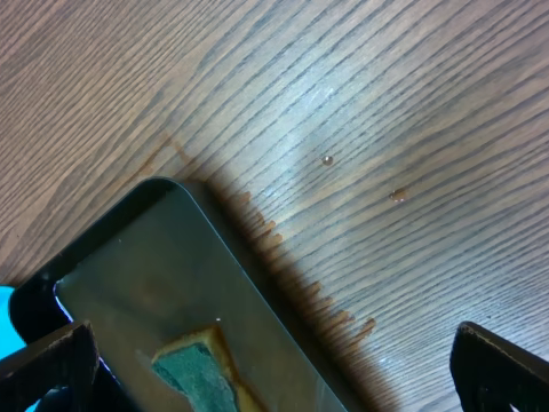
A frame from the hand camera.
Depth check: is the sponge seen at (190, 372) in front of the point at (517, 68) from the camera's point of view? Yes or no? no
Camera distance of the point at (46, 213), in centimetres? 29.7 cm
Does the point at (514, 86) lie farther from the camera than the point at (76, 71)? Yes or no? no
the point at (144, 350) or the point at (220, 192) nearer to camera the point at (220, 192)
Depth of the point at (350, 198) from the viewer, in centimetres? 23.7 cm
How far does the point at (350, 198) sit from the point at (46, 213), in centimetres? 24.0 cm
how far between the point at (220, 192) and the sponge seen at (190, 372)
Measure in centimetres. 13.0 cm
